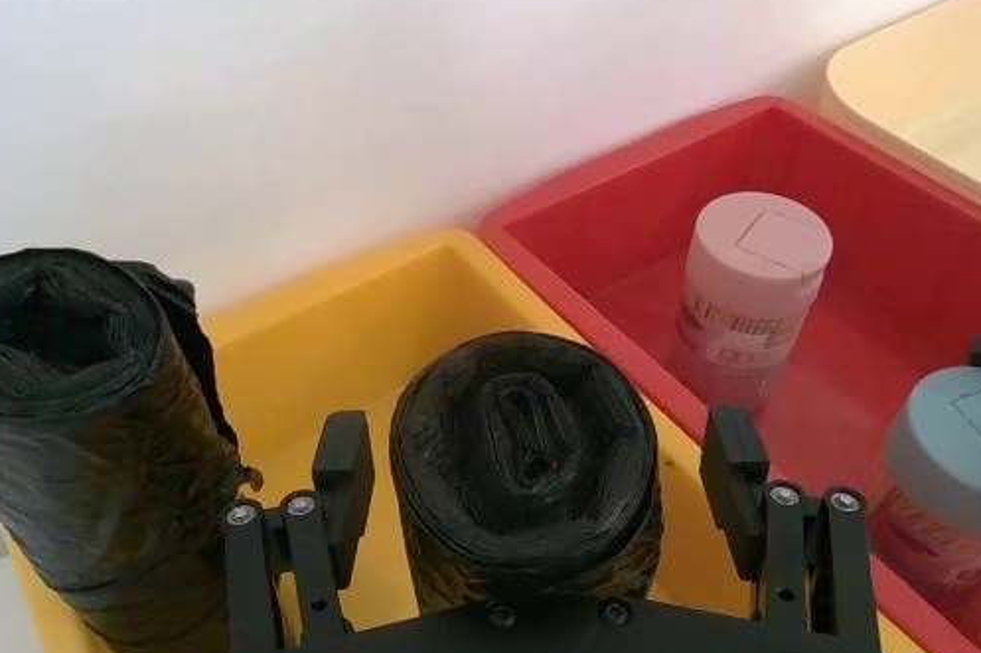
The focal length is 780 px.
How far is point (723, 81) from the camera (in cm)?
37.3
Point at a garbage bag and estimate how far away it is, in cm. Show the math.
Location: (522, 486)
Edge pixels: (393, 479), (657, 457)
Apparent span = √((657 - 393)² + (479 - 457)²) = 265 px
Physical span ≈ 4.8 cm
Depth = focal length × physical span / apparent span = 780 × 4.8 / 265 = 14.1 cm
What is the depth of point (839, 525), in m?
0.145
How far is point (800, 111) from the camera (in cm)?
37.5
